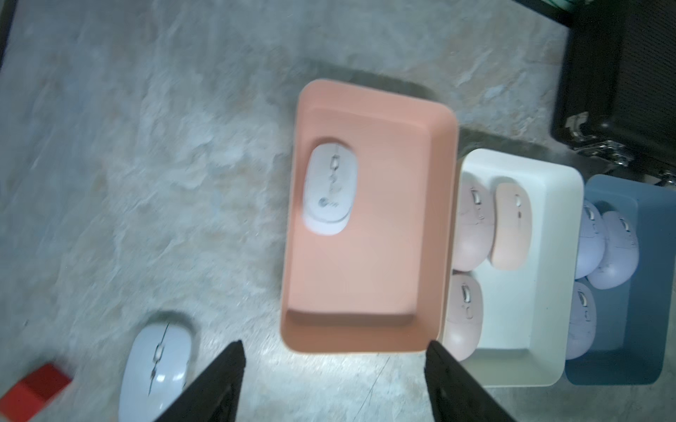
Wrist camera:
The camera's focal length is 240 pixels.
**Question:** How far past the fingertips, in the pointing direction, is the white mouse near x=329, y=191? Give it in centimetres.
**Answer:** 17.8 cm

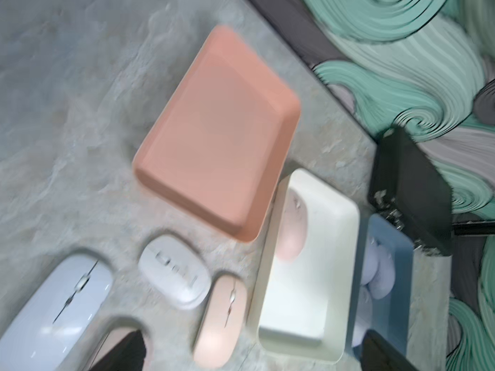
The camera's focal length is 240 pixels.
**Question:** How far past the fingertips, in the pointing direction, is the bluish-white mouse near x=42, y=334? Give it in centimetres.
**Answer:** 8.4 cm

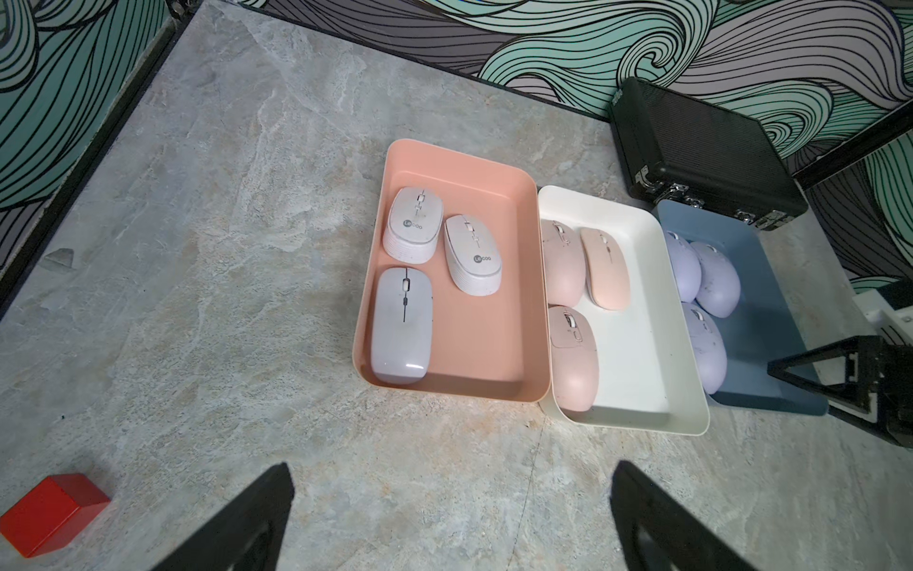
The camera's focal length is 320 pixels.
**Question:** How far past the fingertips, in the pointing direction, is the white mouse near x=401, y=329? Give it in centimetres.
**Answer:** 18.7 cm

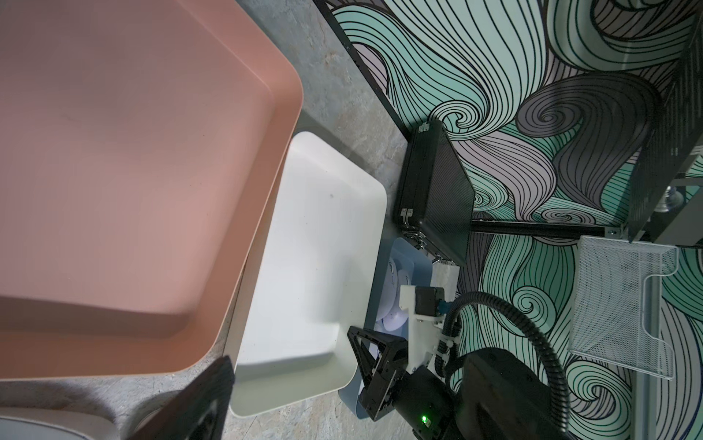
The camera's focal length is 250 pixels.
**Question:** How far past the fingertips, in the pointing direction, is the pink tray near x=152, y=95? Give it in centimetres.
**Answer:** 15.4 cm

